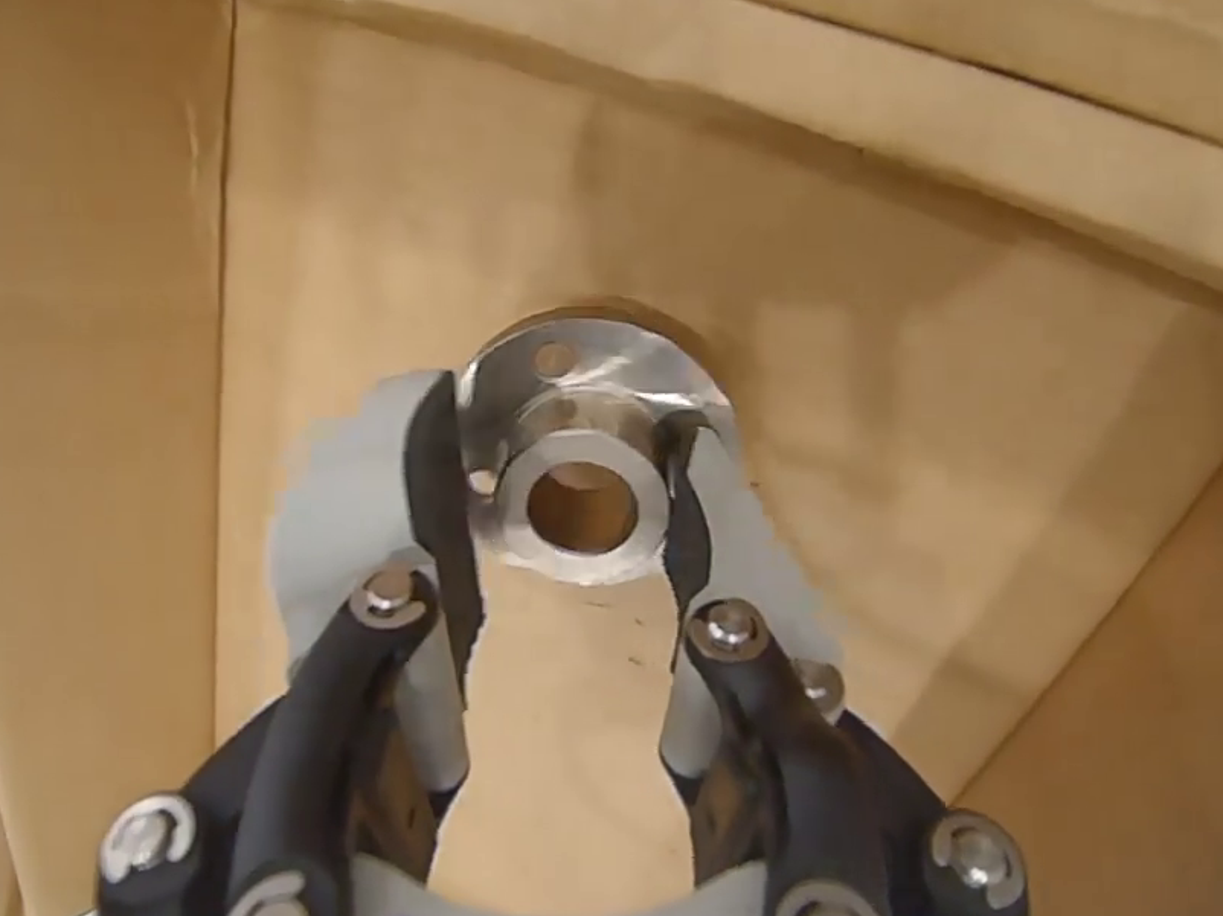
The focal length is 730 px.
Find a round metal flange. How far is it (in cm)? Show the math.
Position in the image: (561, 406)
Edges: (502, 556), (655, 331)
Size in the image = √((655 - 502)² + (556 - 331)²) = 272 px
Physical size ≈ 4.7 cm
Distance from the camera = focal length × physical size / size in the image = 730 × 4.7 / 272 = 12.6 cm
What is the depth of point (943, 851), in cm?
7.1
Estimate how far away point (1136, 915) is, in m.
0.102
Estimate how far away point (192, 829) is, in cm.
7.0
